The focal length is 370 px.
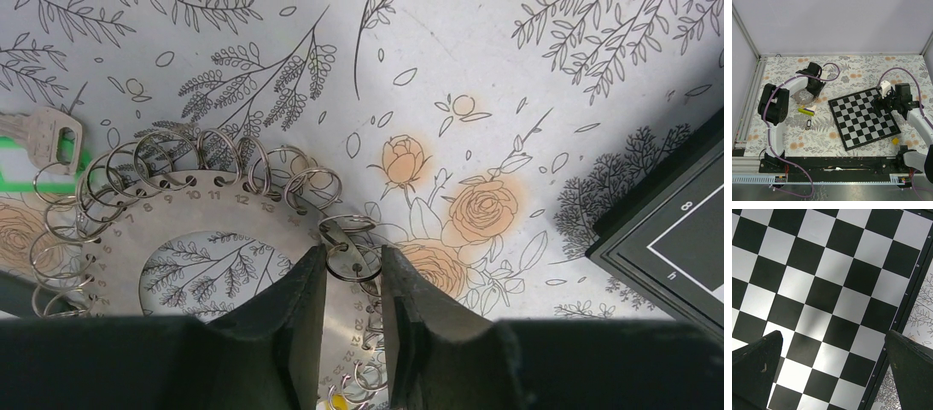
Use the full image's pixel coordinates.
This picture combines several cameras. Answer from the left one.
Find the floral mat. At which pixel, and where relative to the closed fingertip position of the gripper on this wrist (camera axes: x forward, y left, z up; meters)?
[513, 85], offset (-0.021, -0.054, 0.062)

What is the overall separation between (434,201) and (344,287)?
2.17 inches

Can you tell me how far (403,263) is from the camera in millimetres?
119

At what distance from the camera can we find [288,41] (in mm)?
125

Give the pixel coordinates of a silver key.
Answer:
[46,131]

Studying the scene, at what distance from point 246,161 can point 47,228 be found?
98 mm

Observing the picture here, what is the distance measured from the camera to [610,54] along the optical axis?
0.401 ft

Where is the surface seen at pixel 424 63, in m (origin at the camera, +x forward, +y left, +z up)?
(0.126, -0.021, 0.050)

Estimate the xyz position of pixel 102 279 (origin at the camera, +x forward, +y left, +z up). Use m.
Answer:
(0.165, 0.119, -0.032)

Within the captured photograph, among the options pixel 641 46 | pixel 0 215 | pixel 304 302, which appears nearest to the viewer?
pixel 304 302

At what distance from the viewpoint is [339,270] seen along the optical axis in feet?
0.524

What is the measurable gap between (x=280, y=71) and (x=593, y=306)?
0.169 meters

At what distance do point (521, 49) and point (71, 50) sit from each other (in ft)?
0.515

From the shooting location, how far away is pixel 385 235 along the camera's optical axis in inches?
6.15

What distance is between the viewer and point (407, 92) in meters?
0.131

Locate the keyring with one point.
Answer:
(119,248)

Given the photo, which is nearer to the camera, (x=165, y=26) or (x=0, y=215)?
(x=165, y=26)

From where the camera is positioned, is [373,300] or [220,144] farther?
[373,300]

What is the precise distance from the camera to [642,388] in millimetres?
30

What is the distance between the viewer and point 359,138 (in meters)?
0.138
